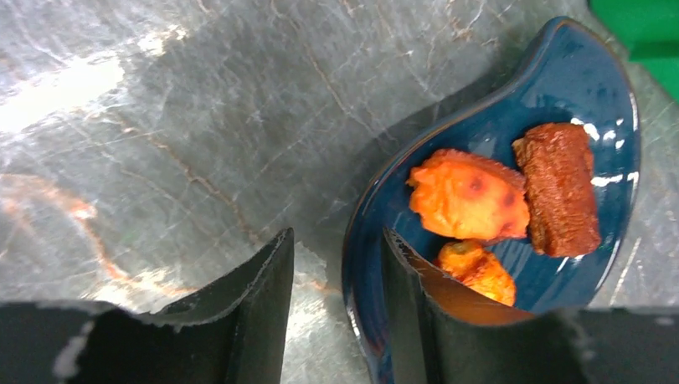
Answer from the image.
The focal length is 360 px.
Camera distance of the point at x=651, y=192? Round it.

Approx. 24 centimetres

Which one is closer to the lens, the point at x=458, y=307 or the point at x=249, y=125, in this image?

The point at x=458, y=307

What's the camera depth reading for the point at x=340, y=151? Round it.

Approx. 15 centimetres

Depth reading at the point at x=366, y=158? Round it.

Approx. 15 centimetres

